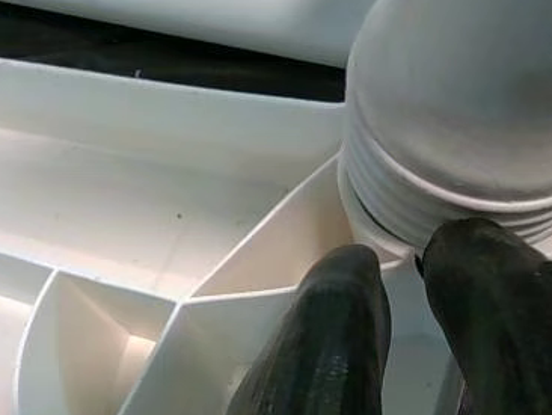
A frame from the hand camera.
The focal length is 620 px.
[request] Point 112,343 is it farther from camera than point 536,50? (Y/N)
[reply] Y
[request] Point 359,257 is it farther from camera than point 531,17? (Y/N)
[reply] Y
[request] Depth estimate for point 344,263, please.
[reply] 8.3 centimetres
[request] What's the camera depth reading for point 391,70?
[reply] 8.2 centimetres
